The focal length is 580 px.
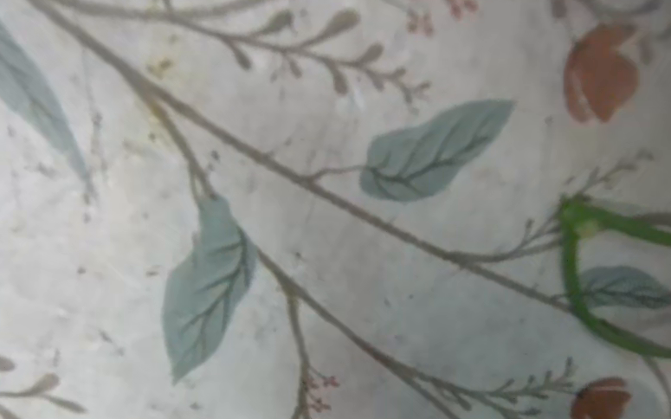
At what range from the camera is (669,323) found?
100 mm

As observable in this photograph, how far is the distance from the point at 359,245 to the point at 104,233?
0.04 m

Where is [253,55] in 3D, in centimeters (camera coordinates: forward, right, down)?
(8.3, -1.1, -1.8)

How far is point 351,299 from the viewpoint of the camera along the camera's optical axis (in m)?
0.10

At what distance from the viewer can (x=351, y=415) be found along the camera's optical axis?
10.2cm

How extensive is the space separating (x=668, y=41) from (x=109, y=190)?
0.272ft

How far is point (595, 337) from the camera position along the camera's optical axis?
0.10 metres

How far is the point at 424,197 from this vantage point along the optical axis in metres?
0.09

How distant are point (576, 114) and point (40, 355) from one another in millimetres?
91

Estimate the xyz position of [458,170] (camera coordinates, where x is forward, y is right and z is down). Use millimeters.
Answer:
(90, 19, -5)

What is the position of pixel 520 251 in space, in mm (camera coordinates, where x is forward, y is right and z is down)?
(94, 30, 7)

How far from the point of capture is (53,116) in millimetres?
84

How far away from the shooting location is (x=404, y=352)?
99 millimetres

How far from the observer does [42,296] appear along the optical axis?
9.2 cm

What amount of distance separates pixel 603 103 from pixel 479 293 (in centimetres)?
3.3

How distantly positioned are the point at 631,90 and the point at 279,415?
7.5cm

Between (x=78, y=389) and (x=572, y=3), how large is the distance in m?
0.09

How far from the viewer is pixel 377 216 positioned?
0.09 m
